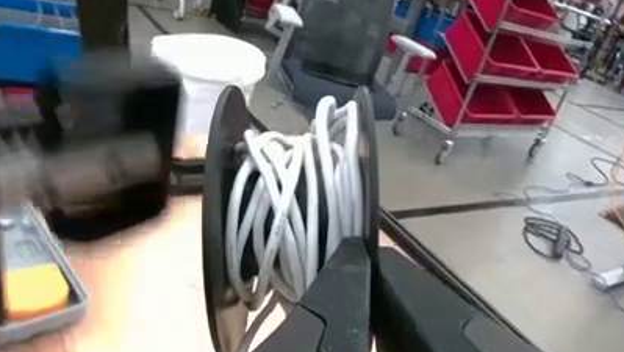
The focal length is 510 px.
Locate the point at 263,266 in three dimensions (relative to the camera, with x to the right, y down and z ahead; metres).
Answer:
(-0.010, 0.020, 0.110)

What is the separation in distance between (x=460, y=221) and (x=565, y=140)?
252.1 cm

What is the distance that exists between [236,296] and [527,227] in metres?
2.904

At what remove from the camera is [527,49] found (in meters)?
3.267

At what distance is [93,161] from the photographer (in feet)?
0.473

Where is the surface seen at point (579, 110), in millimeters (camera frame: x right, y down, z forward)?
(2787, -684, 5192)

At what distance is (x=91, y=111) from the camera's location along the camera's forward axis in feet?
0.449

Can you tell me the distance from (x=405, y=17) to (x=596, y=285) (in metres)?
2.021

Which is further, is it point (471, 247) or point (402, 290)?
point (471, 247)

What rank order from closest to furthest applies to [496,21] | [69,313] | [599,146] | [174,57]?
[69,313]
[174,57]
[496,21]
[599,146]

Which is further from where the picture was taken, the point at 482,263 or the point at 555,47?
the point at 555,47

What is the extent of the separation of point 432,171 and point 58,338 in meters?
2.764

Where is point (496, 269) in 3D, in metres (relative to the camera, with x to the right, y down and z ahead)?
(0.842, 0.428, 2.284)

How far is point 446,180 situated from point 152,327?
267.4cm

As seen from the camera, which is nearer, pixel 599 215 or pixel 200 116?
pixel 200 116

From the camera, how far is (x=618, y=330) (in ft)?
7.052

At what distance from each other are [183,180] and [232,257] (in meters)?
0.614

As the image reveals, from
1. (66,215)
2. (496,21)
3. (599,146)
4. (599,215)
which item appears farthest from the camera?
(599,146)

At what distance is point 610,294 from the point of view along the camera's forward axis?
93.88 inches

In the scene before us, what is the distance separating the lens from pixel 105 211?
6.16 inches

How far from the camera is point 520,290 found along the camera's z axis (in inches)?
86.65

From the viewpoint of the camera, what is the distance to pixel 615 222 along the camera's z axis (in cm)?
316.2

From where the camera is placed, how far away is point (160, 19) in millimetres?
4156
